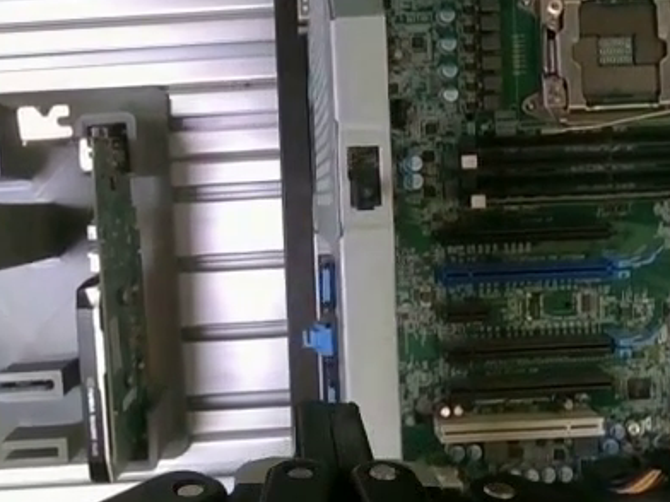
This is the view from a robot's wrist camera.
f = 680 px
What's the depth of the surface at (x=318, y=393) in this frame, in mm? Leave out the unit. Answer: 369
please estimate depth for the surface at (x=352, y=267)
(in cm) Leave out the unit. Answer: 21.1
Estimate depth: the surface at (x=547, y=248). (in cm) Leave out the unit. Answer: 36.9
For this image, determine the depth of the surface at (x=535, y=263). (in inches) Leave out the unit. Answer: 14.5
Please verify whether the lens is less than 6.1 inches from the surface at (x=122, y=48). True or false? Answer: False
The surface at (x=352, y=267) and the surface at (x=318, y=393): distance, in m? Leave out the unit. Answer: 0.174
